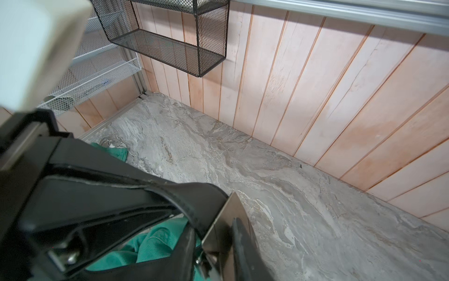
Input: Tell the distance of the fingers tips to the flat shiny silver buckle plate at column 224, row 225. Give it in metres.
Output: Approximately 0.007 m
